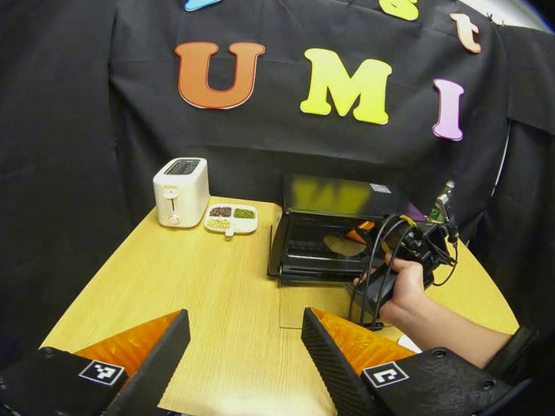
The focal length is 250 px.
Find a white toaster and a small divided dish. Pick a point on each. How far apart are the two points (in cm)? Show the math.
White toaster: at (181, 191), depth ~ 57.0 cm
Small divided dish: at (230, 218), depth ~ 66.9 cm
Difference across the image ~ 13.1 cm
Depth difference = 66.9 - 57.0 = 9.9 cm
Straight-line distance = sqrt(difference across the image**2 + depth difference**2) = sqrt(13.1**2 + 9.9**2) = 16.4 cm
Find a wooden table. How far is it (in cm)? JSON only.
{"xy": [192, 297], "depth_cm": 43.2}
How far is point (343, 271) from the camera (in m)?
0.489
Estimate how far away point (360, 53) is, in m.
0.646
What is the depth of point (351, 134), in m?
0.777
